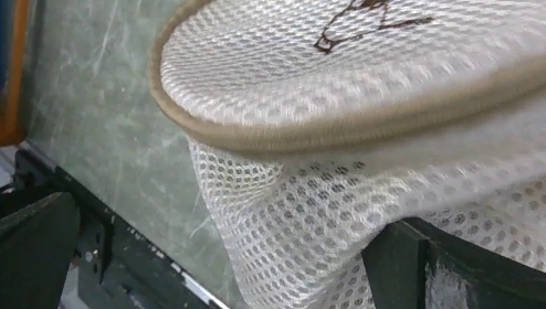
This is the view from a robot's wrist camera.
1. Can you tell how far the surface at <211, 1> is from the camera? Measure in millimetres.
207 mm.
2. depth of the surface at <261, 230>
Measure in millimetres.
149 mm.
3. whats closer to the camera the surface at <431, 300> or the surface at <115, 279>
The surface at <431, 300>.
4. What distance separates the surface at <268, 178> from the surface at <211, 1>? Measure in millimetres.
102 mm.
